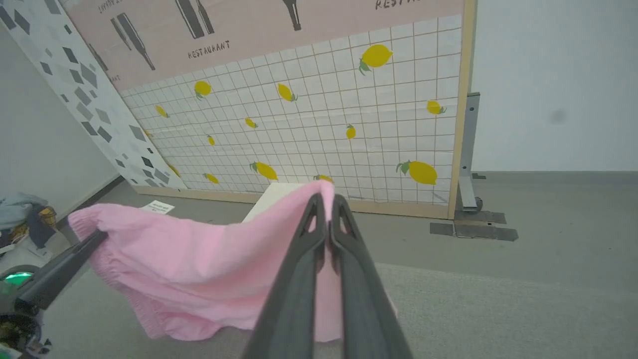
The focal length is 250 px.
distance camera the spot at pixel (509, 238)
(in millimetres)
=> About 721 mm.
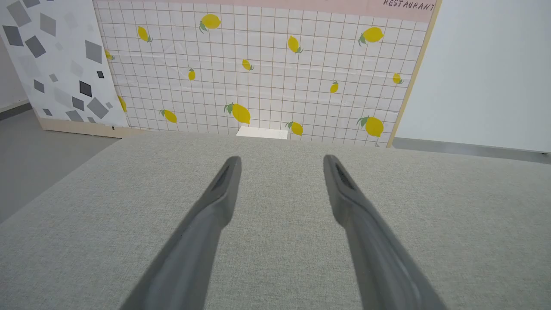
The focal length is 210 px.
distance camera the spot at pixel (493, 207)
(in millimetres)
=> About 281 mm.
